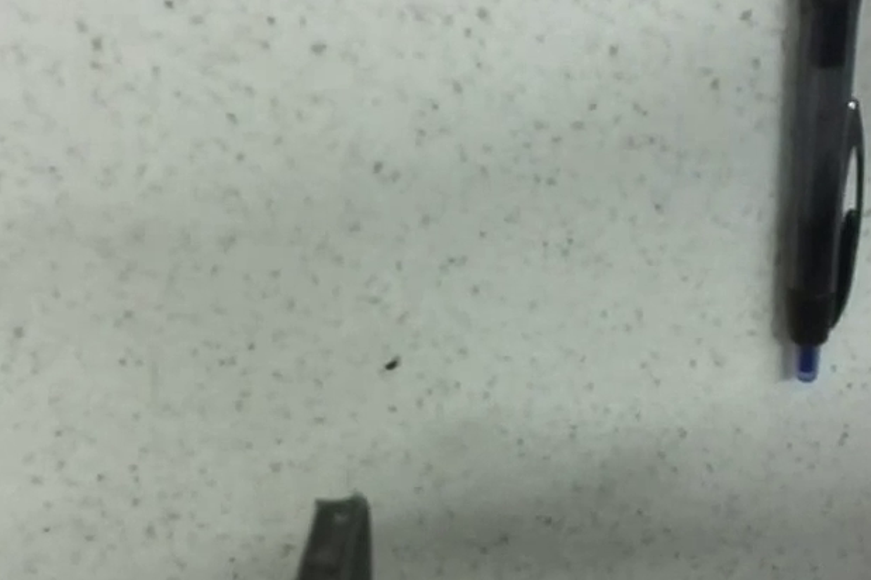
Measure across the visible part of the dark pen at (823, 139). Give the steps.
Real size ≈ 1.7 cm
Opposite edges: (784, 137), (861, 142)
Apparent size = √((861 − 784)² + (142 − 137)²) = 77 px
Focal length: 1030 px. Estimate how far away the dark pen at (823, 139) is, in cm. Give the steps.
Depth = focal length × real size ÷ apparent size = 1030 × 1.7 ÷ 77 = 22.7 cm
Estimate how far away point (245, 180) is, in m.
0.196
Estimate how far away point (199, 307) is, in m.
0.205
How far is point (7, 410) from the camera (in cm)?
20.7
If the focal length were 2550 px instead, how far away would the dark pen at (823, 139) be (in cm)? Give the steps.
Depth = focal length × real size ÷ apparent size = 2550 × 1.7 ÷ 77 = 56.3 cm
